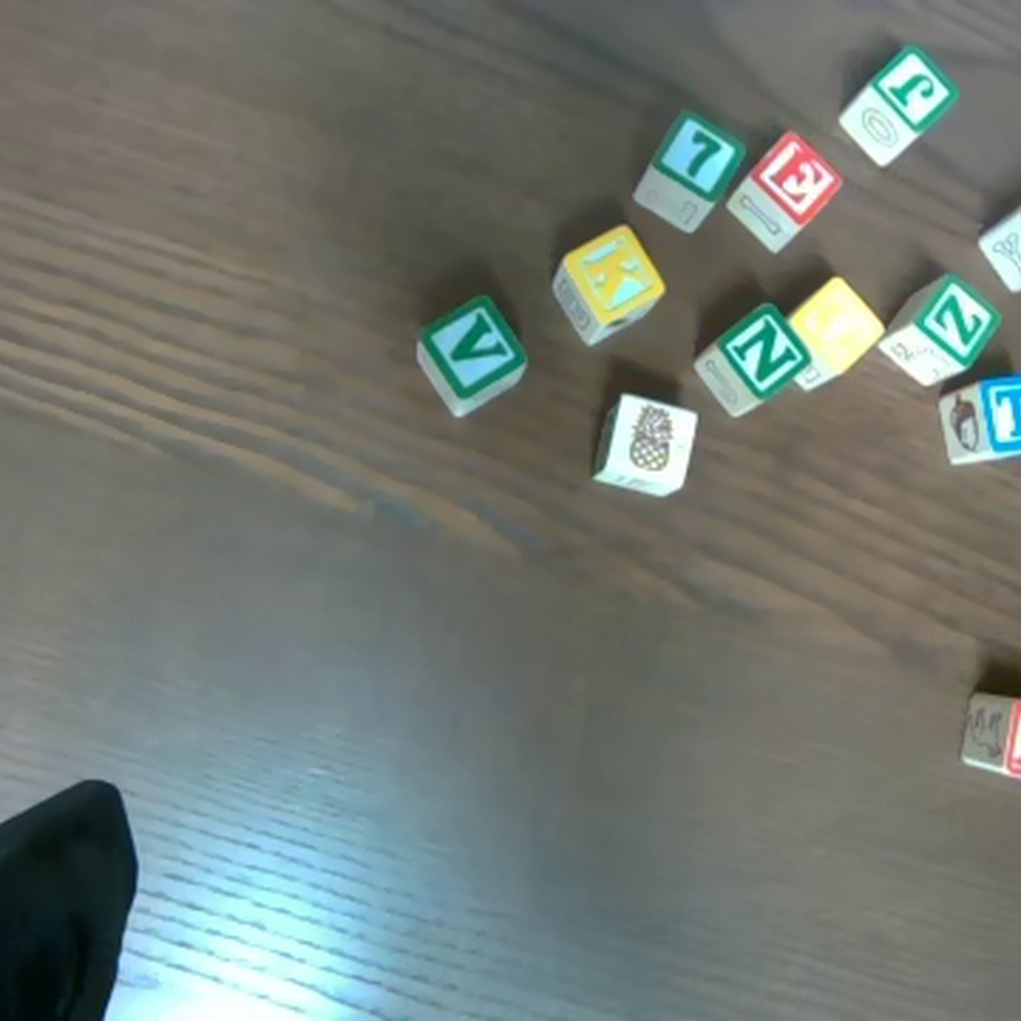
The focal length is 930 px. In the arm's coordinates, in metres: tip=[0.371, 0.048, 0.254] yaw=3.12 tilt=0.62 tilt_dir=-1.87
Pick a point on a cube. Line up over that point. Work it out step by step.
Cube: pixel (469, 350)
Spot straight below the gripper: (434, 690)
Offset right in the image ≈ 0.007 m
Offset up in the image ≈ 0.123 m
Image right, in the arm's axes = (cos(yaw), sin(yaw)) = (cos(3.12), sin(3.12)) = (-1.000, 0.022)
Image up, in the arm's axes = (-sin(yaw), cos(yaw)) = (-0.022, -1.000)
Move = offset right × image right + offset up × image up = 0.007 × (-1.000, 0.022) + 0.123 × (-0.022, -1.000) = (-0.010, -0.123) m
New position = tip + move = (0.371, 0.048) + (-0.010, -0.123) = (0.361, -0.075) m
Distance to move = √((-0.010)² + (-0.123)²) = 0.123 m
Already lined up (within 0.02 m)? 0.123 ≥ 0.02, so no
